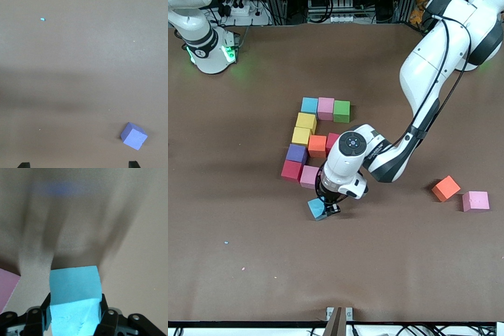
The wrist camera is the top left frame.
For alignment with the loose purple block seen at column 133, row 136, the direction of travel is right.
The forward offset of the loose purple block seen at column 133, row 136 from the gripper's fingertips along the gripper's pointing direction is 363 mm.
